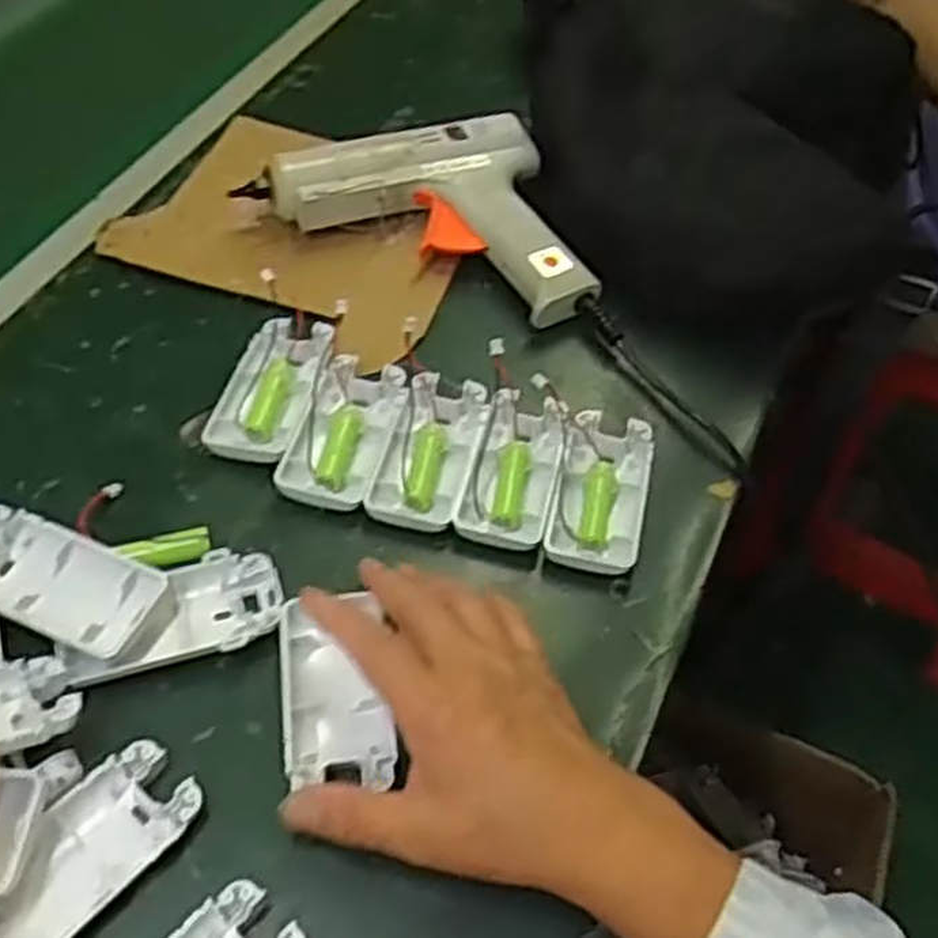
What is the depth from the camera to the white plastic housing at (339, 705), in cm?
44.0
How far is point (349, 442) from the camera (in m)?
0.521
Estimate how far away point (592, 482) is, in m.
0.507
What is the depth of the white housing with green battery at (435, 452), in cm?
52.4
